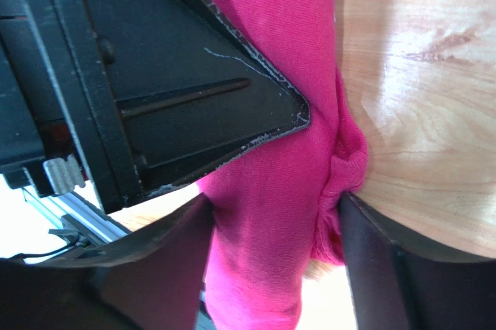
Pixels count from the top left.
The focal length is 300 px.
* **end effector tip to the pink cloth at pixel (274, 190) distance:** 2.0 centimeters
